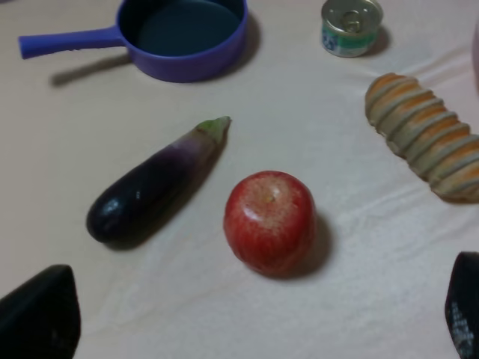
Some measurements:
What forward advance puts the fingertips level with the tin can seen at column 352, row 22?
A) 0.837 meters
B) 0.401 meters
B
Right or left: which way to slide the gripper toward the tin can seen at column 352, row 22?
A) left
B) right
B
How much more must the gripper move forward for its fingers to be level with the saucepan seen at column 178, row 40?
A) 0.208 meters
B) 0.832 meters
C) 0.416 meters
C
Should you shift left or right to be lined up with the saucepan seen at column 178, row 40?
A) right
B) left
B
